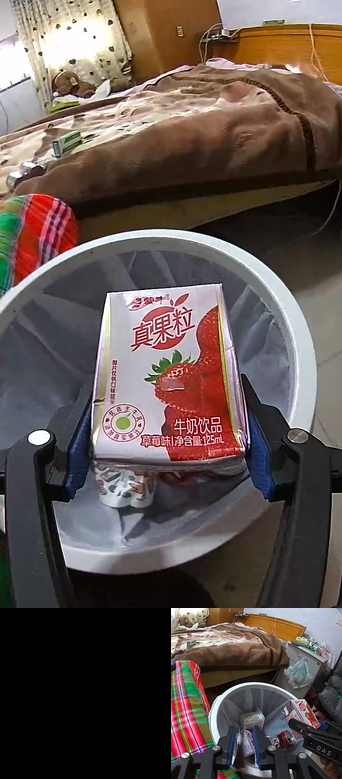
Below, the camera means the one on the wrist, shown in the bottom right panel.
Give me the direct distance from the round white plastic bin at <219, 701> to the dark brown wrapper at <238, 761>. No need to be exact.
about 12 centimeters
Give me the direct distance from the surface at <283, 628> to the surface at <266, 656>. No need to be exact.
about 72 centimeters
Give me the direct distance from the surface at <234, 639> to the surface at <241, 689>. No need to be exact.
about 85 centimeters
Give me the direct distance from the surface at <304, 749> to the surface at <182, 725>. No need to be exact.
about 25 centimeters
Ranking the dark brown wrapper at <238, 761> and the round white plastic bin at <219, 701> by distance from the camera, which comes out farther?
the round white plastic bin
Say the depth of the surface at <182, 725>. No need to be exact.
about 14 centimeters
